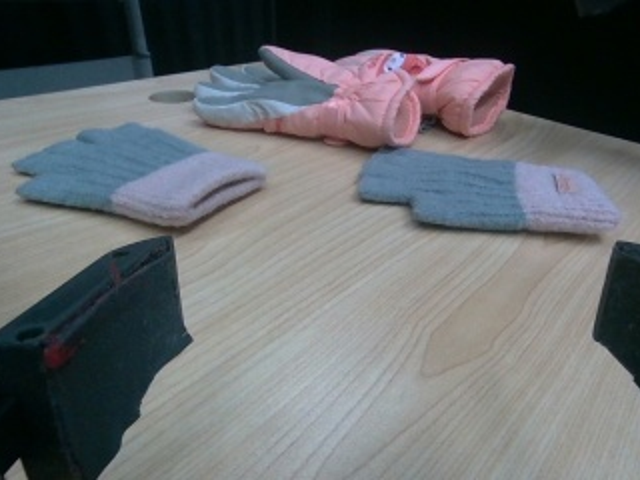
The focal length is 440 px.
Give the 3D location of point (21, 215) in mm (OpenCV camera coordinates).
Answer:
(-168, -14, 255)

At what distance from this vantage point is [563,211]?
0.810ft

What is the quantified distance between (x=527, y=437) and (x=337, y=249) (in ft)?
0.41

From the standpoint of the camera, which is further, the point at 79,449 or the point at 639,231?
the point at 639,231

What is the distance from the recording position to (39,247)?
9.01 inches

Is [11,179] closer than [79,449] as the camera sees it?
No

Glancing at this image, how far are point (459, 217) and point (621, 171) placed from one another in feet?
0.61

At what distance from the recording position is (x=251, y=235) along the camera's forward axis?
24.2 cm

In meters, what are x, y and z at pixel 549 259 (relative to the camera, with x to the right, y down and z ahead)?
(0.125, 0.010, 0.228)

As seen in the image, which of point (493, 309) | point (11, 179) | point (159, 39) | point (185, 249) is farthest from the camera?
point (159, 39)

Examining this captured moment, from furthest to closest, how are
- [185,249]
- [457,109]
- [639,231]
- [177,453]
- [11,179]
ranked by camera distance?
[457,109], [11,179], [639,231], [185,249], [177,453]

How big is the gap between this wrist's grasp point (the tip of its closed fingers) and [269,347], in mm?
79

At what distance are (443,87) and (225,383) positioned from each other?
31.0 centimetres

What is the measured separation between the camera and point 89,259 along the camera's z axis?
0.723 ft

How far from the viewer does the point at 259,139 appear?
1.196ft

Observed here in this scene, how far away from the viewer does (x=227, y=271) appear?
21.5 cm

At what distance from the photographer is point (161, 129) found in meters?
0.38

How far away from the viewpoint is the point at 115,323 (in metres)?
0.07

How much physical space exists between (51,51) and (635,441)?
2014 millimetres

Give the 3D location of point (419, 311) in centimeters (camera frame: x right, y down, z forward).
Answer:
(4.5, 3.2, 19.2)

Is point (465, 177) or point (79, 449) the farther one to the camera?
point (465, 177)

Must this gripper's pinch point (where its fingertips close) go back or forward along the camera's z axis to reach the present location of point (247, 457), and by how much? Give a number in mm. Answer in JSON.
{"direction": "forward", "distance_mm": 23}

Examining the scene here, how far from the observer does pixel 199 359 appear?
0.552 ft

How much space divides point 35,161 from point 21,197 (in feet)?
0.13

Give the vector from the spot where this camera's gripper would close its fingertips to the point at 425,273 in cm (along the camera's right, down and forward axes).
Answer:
(3.6, 0.9, 10.3)

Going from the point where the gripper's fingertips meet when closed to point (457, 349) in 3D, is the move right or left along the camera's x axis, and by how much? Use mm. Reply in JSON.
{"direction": "right", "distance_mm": 39}

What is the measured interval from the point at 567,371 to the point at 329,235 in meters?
0.13
